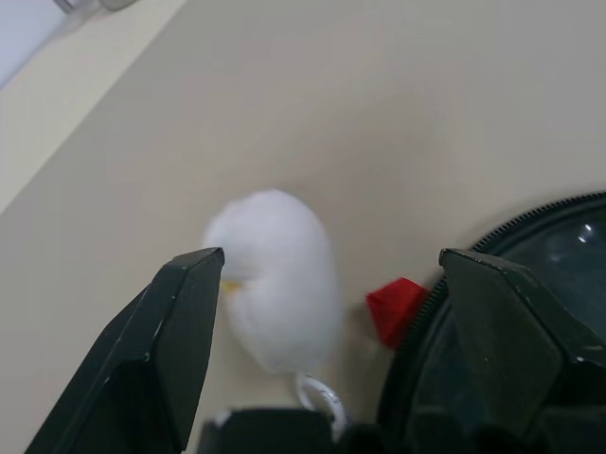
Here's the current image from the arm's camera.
- camera range to point (368, 365): 0.140 meters
- camera range to point (312, 363): 0.143 meters
- camera range to point (313, 289): 0.143 meters
